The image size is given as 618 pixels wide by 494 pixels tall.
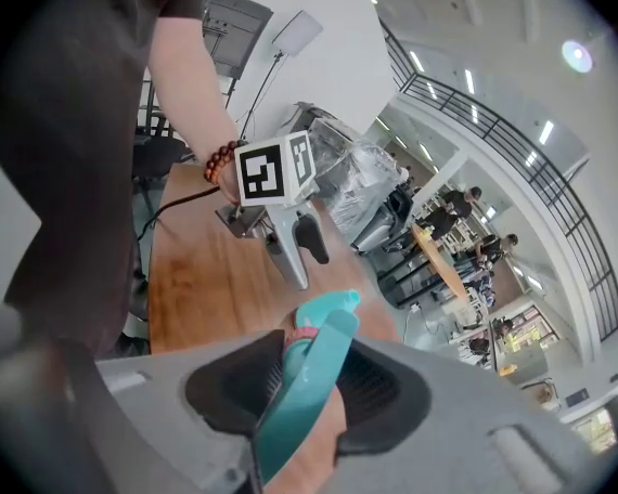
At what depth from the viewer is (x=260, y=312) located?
0.307 meters

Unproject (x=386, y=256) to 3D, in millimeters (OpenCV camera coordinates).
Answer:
(1183, 139, 2363)

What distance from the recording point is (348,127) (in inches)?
36.75

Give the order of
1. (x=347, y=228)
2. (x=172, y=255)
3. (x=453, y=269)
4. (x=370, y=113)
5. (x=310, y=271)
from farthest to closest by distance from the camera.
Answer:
(x=370, y=113)
(x=453, y=269)
(x=347, y=228)
(x=310, y=271)
(x=172, y=255)

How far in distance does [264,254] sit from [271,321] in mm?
164

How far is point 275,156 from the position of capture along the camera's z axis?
0.467 ft

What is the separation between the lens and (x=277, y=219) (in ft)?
0.592

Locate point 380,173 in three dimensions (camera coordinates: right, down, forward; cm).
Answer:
(41.5, -43.1, 87.5)

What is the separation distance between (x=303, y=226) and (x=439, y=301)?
3631 millimetres

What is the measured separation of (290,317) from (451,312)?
3700mm

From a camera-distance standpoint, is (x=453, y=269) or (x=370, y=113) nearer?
(x=453, y=269)

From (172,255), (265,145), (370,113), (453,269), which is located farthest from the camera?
(370,113)

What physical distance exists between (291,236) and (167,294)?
24.9cm

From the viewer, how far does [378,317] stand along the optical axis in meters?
0.466

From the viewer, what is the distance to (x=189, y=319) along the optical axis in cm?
22.9

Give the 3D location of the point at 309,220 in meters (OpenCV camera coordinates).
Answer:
(0.001, -0.042, 0.255)

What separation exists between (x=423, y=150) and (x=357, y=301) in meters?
5.745

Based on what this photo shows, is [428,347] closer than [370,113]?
Yes

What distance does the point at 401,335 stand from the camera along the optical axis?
5.038 ft

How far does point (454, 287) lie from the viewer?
1.232 meters

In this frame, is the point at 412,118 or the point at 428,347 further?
the point at 412,118

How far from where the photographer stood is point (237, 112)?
131.0 cm

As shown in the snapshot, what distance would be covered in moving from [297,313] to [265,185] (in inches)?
10.18
